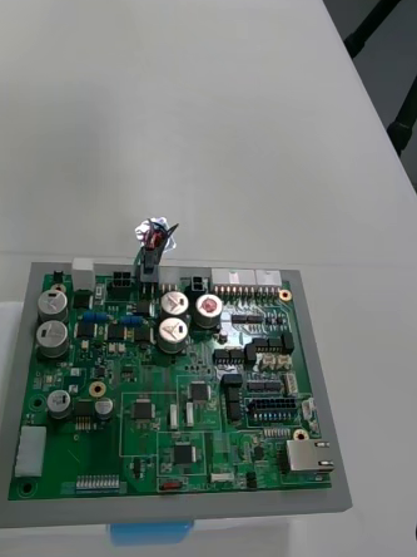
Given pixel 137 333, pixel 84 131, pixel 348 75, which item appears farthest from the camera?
pixel 348 75

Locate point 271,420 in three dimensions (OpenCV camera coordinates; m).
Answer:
(0.037, 0.084, 0.300)

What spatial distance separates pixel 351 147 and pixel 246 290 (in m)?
0.48

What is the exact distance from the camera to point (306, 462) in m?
0.28

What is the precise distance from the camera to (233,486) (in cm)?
27.7

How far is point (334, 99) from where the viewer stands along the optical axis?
809 millimetres

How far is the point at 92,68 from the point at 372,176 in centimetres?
46.0

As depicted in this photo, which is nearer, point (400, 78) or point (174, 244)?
point (174, 244)

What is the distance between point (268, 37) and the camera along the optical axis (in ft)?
2.98

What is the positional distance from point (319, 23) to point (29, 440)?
3.282 ft

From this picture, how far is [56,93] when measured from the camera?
27.53 inches

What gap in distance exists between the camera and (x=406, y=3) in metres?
3.10

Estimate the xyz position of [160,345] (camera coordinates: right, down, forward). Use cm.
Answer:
(-3.0, 4.1, 31.2)

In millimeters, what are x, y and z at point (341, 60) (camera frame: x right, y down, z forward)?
(250, -410, 897)

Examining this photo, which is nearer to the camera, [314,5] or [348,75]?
[348,75]

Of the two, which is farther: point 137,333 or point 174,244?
point 174,244

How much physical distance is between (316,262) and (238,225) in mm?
102

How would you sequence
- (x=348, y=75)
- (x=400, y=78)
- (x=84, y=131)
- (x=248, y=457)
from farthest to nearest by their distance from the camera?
(x=400, y=78) > (x=348, y=75) > (x=84, y=131) > (x=248, y=457)

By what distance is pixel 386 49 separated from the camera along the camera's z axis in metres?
2.65

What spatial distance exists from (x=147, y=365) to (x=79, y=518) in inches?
3.54

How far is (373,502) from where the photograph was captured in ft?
1.36

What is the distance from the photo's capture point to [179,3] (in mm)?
943

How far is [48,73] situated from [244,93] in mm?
307
